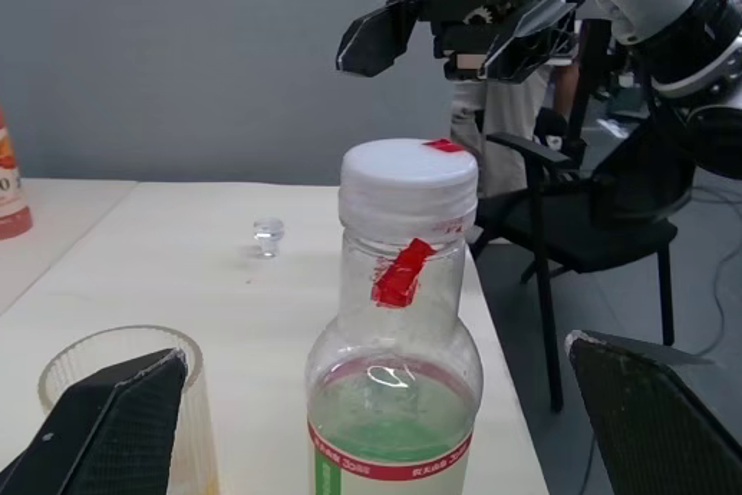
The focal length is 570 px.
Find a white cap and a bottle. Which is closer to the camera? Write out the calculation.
White cap: at (406, 191), depth ≈ 14.9 cm
Bottle: at (393, 368), depth ≈ 18.2 cm
Comparison: 14.9 < 18.2
Answer: white cap
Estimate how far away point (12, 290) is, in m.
0.478
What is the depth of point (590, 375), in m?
0.094
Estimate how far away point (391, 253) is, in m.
0.159
